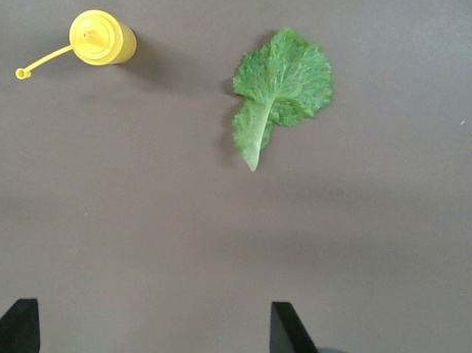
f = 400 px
[request] To slide the yellow squeeze bottle at (101,40) away from the green lettuce leaf, which way do I push it, left or right, from the camera's view?
[reply] left
[request] Suppose the yellow squeeze bottle at (101,40) slid a tiny bit right within the picture. Would its on-screen distance from the green lettuce leaf grow?
[reply] no
